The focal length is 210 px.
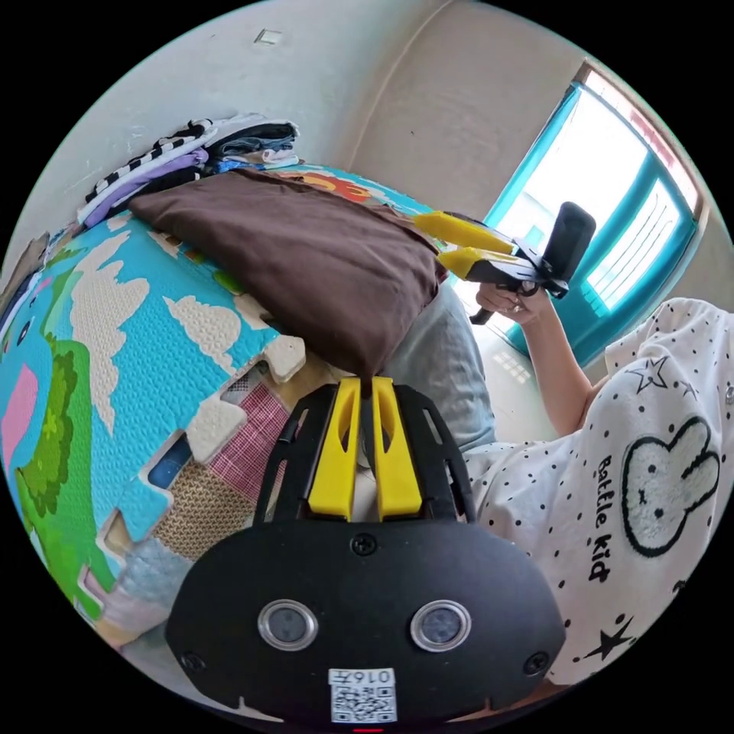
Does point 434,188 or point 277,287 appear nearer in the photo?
point 277,287

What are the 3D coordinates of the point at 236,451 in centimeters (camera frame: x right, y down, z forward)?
(-12.0, 7.0, 16.5)

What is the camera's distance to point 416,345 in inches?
19.82

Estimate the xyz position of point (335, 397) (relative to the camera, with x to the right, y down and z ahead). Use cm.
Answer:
(-1.7, 1.2, 10.5)

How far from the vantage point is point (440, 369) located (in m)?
0.478

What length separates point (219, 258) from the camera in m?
0.196

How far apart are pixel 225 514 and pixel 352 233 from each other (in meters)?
0.430

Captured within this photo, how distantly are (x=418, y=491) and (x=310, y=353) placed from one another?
199 millimetres

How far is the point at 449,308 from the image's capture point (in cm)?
49.4

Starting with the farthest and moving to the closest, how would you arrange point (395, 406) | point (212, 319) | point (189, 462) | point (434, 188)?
point (434, 188) > point (212, 319) > point (189, 462) > point (395, 406)

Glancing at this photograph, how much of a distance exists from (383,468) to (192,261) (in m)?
0.332

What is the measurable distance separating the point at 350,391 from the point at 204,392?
0.434ft

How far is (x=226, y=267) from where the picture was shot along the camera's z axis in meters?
0.200

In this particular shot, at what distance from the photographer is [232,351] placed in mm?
171

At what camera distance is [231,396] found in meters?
0.169

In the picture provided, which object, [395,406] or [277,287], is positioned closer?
[395,406]

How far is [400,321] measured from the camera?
0.279 m

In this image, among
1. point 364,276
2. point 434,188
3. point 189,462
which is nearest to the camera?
point 189,462

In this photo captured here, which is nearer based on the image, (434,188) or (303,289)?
(303,289)

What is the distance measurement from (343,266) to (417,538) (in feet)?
0.965

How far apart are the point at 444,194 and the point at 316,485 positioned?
224.8 centimetres

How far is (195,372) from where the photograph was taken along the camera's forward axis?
0.490 feet

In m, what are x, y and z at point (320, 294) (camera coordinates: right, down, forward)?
(-0.054, -0.088, 0.226)
